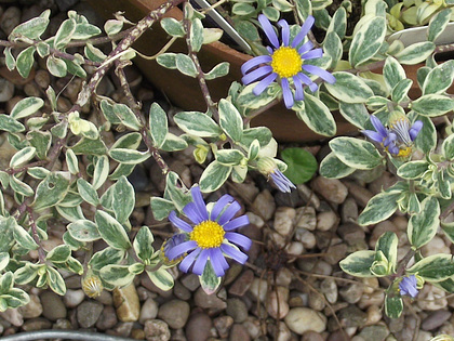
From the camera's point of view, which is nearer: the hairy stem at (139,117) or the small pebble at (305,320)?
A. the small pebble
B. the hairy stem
B

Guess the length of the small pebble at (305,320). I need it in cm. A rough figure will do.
2 cm

